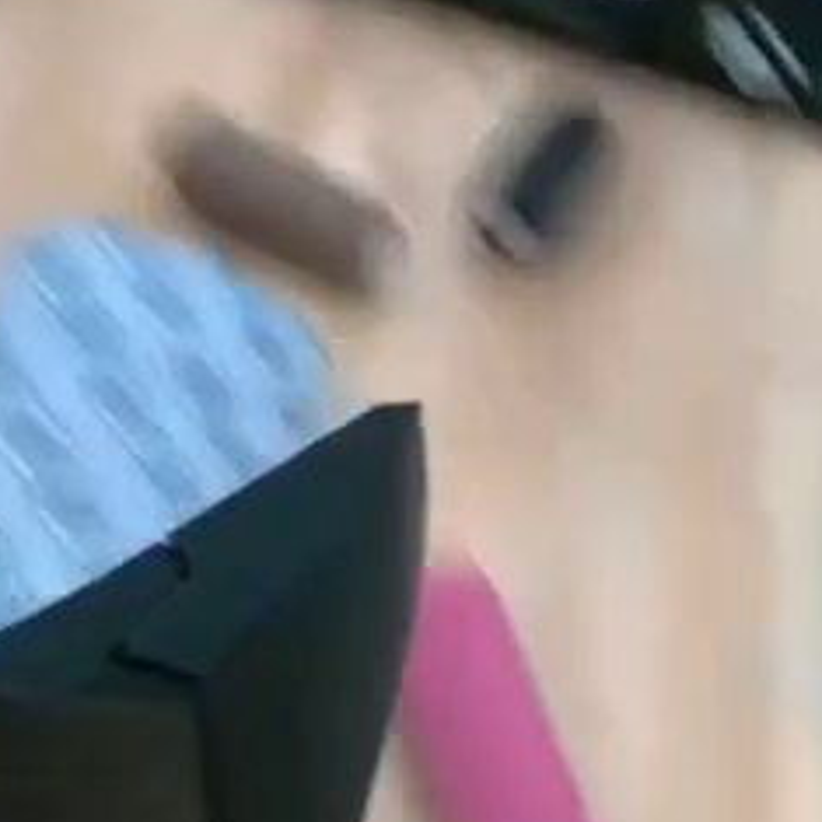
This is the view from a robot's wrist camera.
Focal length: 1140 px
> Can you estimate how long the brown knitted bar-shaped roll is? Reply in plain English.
It's about 0.108 metres long.
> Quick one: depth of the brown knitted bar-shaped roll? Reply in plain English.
About 0.464 metres from the camera.
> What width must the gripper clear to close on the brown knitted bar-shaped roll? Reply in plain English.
Looks like 0.043 metres.
